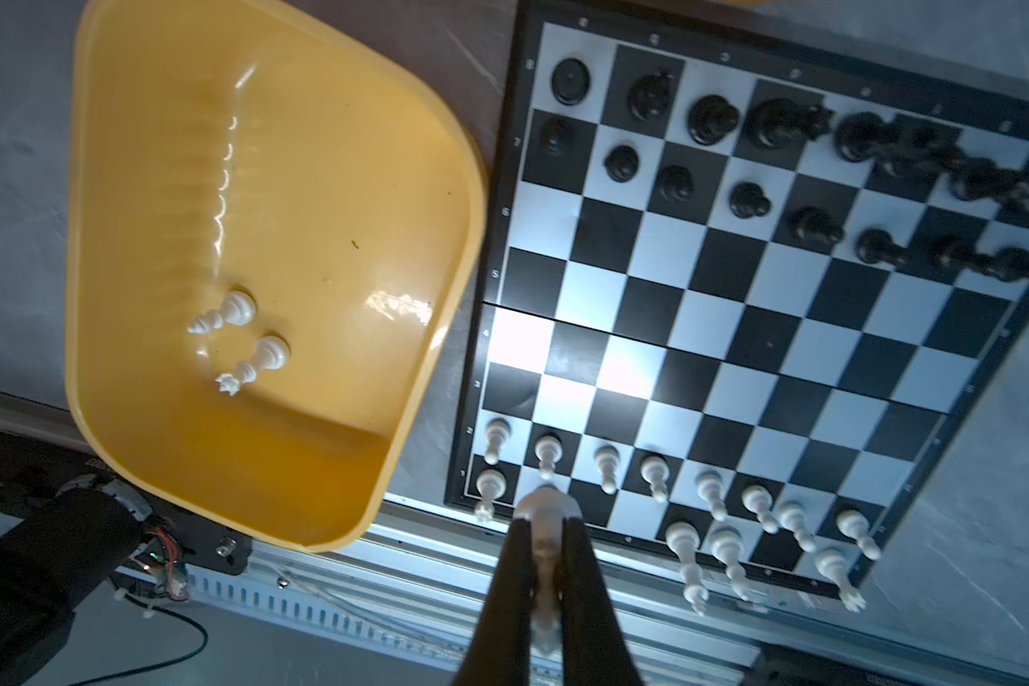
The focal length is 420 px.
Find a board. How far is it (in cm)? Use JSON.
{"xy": [745, 339], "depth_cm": 22.6}
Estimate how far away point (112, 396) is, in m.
0.225
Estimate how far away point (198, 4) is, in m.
0.163
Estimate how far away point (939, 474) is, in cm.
26.4
